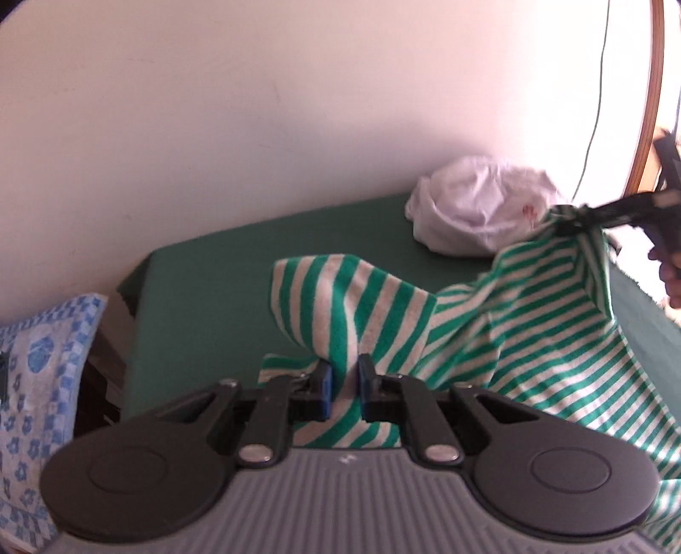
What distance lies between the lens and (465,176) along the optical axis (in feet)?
1.489

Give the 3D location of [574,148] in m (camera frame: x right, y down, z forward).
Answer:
(0.703, -0.419, 0.742)

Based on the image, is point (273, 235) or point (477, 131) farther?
point (477, 131)

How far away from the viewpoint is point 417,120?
22.12 inches

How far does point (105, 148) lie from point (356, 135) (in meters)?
0.456

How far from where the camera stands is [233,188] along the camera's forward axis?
0.520 meters

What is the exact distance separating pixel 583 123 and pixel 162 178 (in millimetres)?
1118

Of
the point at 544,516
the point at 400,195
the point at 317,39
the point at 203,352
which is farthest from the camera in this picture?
the point at 400,195

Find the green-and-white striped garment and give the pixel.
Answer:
(531, 324)

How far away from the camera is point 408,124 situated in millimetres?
561

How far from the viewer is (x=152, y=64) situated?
12.90 inches

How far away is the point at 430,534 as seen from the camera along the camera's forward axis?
0.036 meters

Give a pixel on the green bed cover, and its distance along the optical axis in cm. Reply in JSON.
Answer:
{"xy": [204, 307], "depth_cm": 37.6}

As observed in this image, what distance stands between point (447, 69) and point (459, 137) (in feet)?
0.528

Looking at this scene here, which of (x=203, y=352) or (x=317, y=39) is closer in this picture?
(x=203, y=352)

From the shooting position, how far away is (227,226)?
0.558 m

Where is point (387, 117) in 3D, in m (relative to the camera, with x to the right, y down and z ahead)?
(0.070, -0.312, 0.539)

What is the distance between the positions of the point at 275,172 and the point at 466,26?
49.2 centimetres

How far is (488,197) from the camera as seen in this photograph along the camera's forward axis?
448mm
